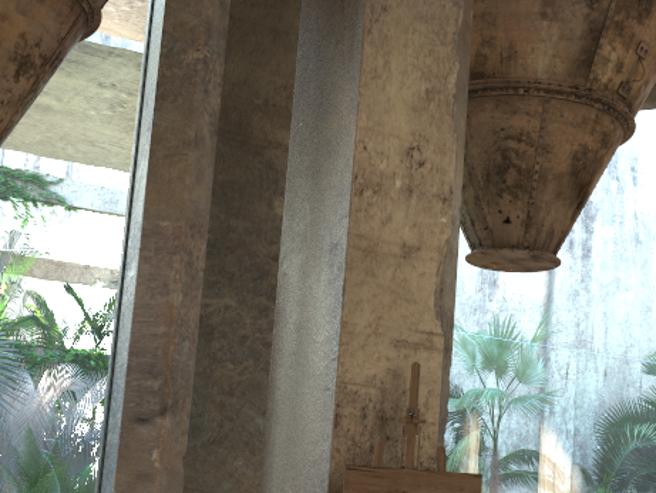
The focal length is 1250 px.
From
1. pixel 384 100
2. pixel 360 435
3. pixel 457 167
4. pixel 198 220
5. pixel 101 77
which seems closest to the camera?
pixel 360 435

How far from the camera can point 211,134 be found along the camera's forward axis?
8324 mm

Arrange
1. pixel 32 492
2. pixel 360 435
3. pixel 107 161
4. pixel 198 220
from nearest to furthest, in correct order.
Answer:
pixel 360 435 → pixel 198 220 → pixel 32 492 → pixel 107 161

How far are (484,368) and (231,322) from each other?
42477mm

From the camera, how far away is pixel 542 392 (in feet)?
183

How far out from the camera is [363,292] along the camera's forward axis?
679 cm

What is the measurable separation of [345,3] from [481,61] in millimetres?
2986

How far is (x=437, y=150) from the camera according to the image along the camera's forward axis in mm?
7132

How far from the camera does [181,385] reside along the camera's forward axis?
787 centimetres

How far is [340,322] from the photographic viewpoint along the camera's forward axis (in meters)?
6.71

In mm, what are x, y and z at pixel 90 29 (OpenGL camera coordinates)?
(-1808, 1647, -9760)

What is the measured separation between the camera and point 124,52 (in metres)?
48.2

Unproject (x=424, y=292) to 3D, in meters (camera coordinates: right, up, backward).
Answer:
(0.54, -0.26, -6.93)

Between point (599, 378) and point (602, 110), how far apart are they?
47.8 m

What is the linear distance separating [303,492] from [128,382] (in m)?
1.59

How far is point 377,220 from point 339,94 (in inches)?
33.5

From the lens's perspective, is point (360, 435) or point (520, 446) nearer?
point (360, 435)

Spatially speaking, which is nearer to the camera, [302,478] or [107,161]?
[302,478]

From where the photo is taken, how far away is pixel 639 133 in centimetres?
5968

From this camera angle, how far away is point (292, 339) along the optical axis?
7.36m

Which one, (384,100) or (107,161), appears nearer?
(384,100)

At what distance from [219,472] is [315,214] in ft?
11.9

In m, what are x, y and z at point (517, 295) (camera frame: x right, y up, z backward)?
(8.50, -2.22, -55.81)
